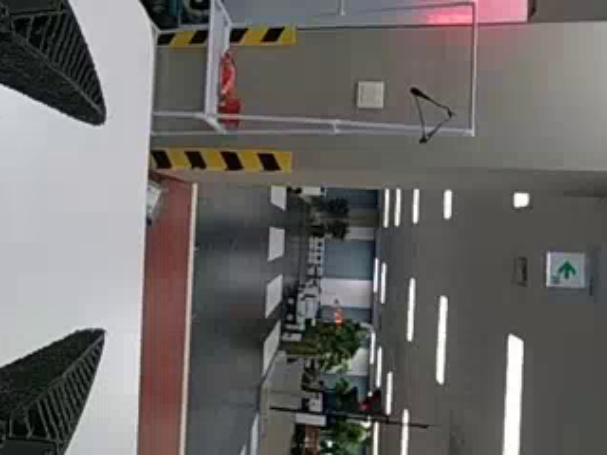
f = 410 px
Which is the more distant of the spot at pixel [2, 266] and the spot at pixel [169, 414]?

The spot at pixel [169, 414] sits farther back.

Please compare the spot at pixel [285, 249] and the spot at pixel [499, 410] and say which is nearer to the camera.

Looks like the spot at pixel [499, 410].

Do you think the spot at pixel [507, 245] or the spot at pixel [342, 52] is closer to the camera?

The spot at pixel [342, 52] is the nearer one.

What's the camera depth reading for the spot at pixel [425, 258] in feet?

24.6 feet from the camera.

